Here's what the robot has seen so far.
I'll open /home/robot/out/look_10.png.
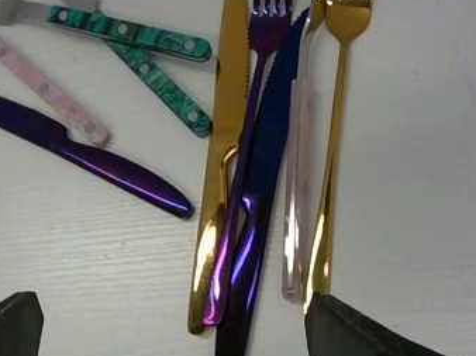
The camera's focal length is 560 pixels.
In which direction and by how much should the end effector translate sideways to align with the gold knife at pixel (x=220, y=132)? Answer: right by 2.7 cm
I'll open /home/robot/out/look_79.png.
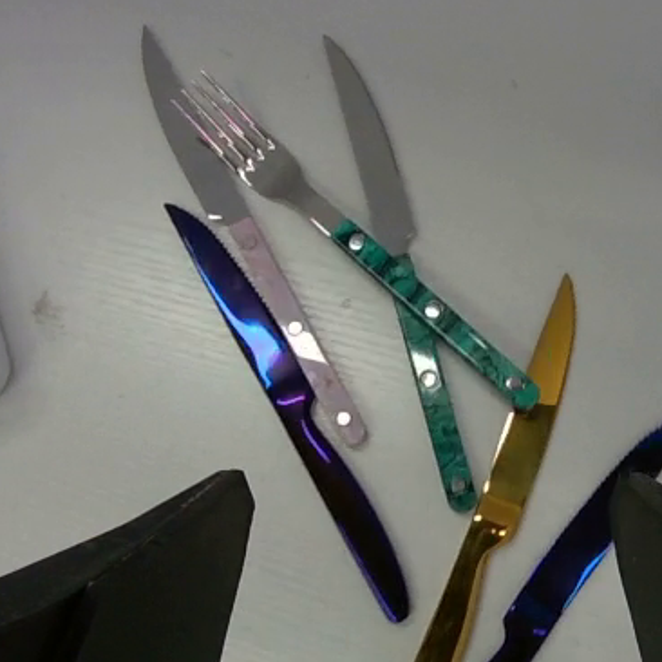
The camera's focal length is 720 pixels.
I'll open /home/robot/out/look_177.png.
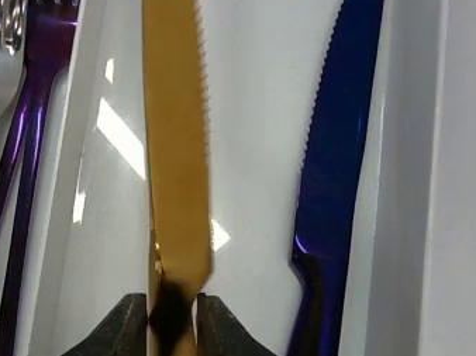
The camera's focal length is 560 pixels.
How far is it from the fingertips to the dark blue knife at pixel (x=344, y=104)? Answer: 9.0 cm
